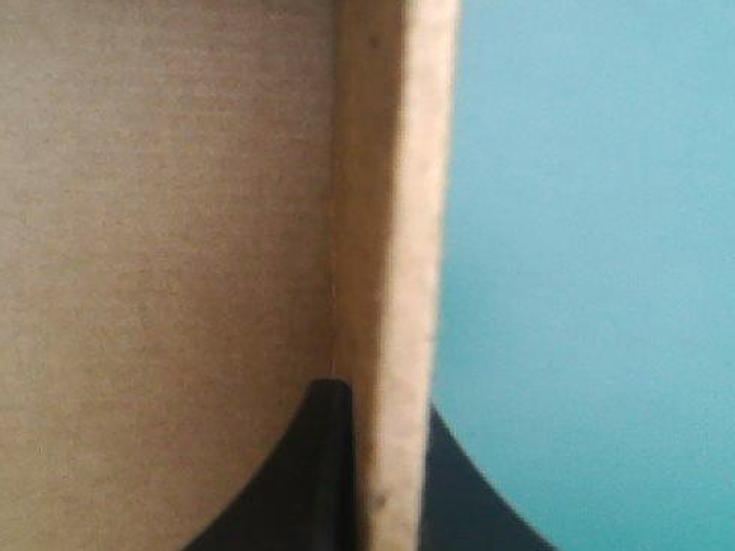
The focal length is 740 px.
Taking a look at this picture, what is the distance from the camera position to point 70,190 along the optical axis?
14.4cm

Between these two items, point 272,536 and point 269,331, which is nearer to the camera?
point 272,536

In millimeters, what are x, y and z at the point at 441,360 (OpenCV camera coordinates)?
(18, 20, 181)

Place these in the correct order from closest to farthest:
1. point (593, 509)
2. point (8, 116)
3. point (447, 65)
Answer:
point (447, 65) → point (8, 116) → point (593, 509)

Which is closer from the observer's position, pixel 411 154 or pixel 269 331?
pixel 411 154

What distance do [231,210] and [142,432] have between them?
0.05 metres

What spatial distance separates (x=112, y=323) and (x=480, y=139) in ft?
0.30

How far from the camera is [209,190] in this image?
0.482ft

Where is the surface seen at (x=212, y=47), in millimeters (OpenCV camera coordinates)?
(-30, -44, 142)

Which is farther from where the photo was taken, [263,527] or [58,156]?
[58,156]

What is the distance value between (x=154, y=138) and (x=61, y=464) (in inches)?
2.76

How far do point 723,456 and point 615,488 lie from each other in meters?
0.03

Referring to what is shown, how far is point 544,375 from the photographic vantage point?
186 mm

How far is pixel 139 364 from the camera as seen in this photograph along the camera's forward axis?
154 mm

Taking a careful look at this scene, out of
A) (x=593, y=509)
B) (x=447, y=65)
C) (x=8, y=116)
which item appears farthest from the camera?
(x=593, y=509)

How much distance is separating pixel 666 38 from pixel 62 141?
13.8cm

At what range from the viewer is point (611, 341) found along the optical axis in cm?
18.7

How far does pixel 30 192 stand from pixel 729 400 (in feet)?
0.57

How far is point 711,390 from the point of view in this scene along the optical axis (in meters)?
0.19

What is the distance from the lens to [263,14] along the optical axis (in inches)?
5.56

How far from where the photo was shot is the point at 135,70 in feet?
0.46

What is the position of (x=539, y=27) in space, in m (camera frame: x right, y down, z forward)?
(0.040, -0.057, 0.172)

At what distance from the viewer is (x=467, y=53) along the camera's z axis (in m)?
0.17
